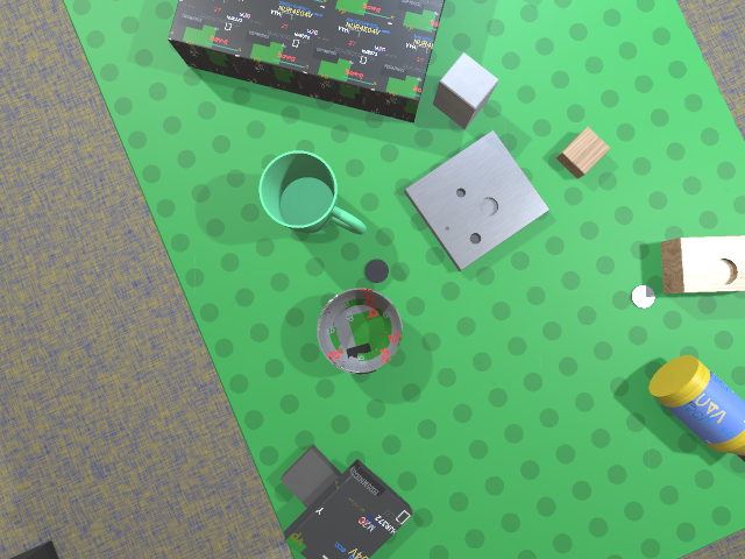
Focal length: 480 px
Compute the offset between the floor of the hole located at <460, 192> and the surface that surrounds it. ~0.01 m.
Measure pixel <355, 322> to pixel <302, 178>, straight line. ~0.16 m.
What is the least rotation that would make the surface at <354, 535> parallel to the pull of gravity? ~72°.
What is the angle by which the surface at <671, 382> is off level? ~90°.
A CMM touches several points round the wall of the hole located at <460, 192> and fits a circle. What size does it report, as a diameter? ~0.01 m.
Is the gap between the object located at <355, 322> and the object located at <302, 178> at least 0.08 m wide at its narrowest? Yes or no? No.
